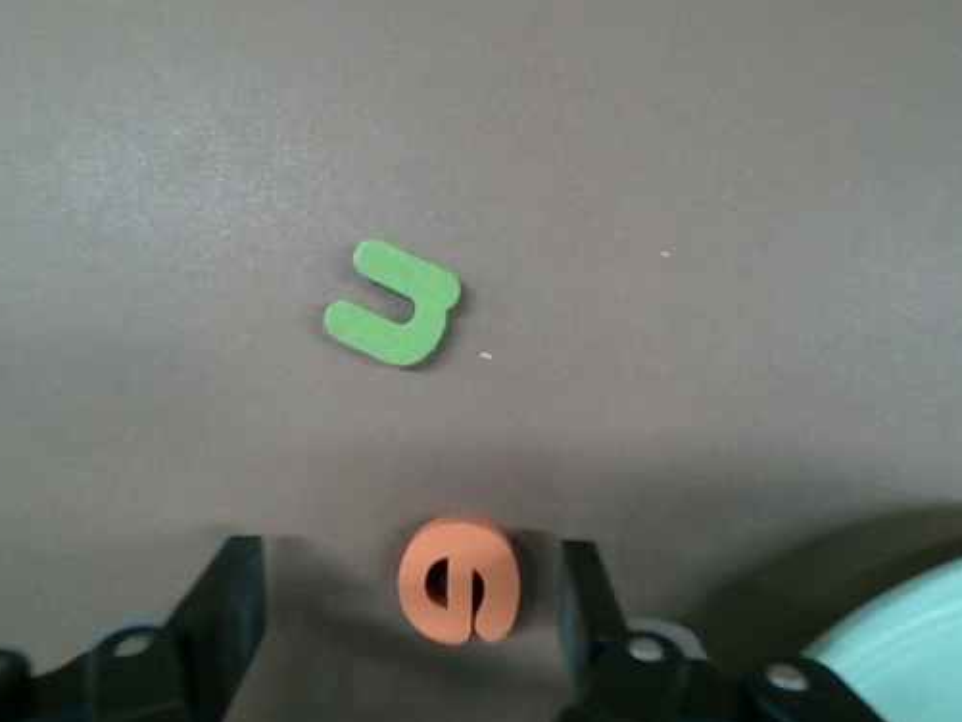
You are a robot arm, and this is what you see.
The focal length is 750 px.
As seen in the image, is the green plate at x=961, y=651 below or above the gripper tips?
below

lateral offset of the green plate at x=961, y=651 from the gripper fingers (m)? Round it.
right by 0.11

